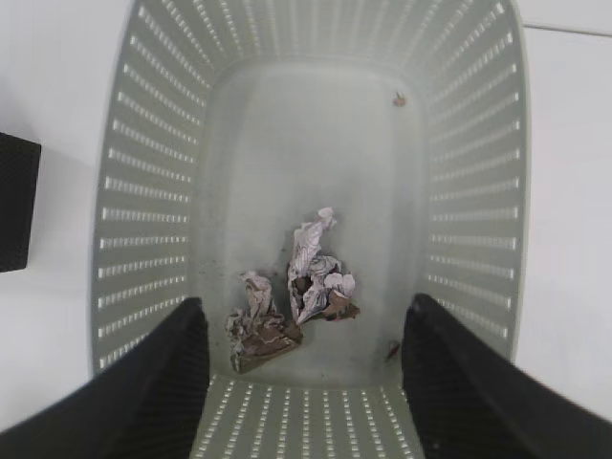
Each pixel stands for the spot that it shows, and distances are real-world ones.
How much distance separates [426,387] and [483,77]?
0.497ft

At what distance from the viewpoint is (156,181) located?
8.67 inches

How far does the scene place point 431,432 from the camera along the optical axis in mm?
99

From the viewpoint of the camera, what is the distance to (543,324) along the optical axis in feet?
0.862

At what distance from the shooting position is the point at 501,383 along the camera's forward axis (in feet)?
0.257

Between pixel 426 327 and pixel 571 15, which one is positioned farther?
pixel 571 15

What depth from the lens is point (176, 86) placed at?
224 millimetres

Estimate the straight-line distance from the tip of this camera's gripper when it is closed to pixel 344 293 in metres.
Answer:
0.129

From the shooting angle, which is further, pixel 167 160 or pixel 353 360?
pixel 353 360

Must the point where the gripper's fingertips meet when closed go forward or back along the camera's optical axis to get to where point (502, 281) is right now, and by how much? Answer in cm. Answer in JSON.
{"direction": "forward", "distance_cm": 6.3}

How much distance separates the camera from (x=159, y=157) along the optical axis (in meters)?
0.220

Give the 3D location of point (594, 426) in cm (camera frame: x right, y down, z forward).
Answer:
(4.0, 3.0, 6.6)

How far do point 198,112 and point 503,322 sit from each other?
0.588ft

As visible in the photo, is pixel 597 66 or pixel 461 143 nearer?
pixel 461 143

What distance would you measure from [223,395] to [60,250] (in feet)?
0.403

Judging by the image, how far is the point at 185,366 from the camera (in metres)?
0.098

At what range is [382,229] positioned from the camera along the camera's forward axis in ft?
0.864

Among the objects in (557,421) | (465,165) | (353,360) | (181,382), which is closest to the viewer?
(557,421)

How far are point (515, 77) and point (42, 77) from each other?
9.81 inches

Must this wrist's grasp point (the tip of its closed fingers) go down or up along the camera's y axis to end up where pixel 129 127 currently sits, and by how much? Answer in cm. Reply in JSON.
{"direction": "up", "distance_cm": 5.9}

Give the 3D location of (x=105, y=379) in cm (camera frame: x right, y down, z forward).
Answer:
(-3.4, 2.9, 8.1)

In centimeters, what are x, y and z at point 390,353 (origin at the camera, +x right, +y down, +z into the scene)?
(4.6, 7.8, 26.0)

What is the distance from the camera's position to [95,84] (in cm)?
27.0

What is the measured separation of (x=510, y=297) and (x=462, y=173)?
0.238 feet

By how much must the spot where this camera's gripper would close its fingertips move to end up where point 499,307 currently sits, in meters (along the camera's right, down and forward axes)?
(0.076, 0.012, 0.063)

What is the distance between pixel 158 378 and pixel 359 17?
0.195 metres

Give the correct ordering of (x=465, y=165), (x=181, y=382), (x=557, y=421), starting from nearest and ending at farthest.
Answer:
1. (x=557, y=421)
2. (x=181, y=382)
3. (x=465, y=165)
